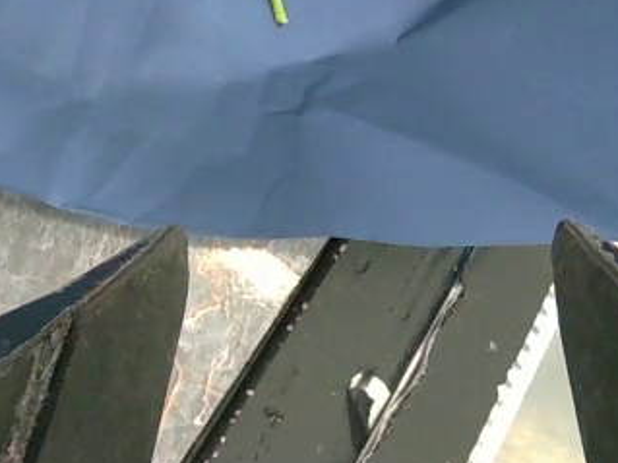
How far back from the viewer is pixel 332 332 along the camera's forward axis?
35.6cm

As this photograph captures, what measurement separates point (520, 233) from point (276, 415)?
0.435 ft

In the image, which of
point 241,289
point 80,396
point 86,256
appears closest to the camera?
point 80,396

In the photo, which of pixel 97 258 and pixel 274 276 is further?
pixel 274 276

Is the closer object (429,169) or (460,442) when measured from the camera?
(429,169)

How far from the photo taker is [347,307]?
360 mm

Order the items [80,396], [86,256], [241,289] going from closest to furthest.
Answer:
[80,396]
[86,256]
[241,289]

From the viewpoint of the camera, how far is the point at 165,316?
14.1cm

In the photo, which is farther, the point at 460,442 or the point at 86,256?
the point at 460,442

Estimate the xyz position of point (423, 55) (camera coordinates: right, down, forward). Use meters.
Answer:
(0.056, -0.086, 0.361)

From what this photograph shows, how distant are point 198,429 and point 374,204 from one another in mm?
119

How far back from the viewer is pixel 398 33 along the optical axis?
0.379 meters

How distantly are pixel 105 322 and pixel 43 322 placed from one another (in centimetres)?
1.0

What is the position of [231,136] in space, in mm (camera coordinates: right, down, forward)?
(-34, -42, 339)

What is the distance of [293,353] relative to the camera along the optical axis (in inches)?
13.72

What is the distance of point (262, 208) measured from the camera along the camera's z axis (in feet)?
1.072

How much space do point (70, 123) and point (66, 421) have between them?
0.236 m

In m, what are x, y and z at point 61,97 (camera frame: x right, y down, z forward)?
(-0.101, -0.055, 0.315)

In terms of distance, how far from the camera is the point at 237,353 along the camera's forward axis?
13.34 inches

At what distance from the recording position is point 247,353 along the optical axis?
34.0 cm

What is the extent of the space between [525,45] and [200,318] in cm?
18.7

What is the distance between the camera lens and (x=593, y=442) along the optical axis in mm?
123

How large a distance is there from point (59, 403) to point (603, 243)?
0.092m
